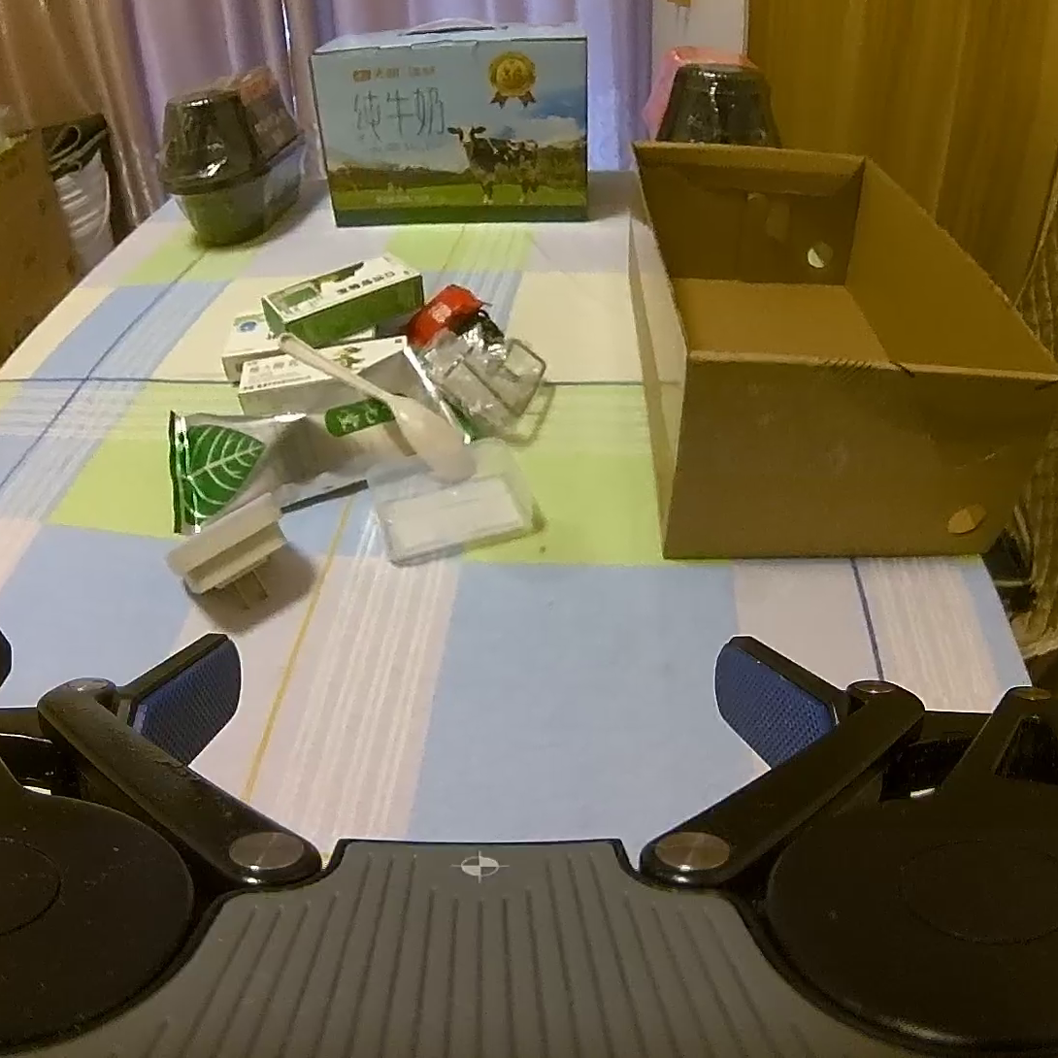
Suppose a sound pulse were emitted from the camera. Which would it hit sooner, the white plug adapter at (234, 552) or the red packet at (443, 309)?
the white plug adapter
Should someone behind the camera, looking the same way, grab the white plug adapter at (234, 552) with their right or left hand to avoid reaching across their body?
left
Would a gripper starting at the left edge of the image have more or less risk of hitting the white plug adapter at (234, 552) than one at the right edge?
more
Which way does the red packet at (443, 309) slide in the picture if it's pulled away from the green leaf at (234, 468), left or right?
right
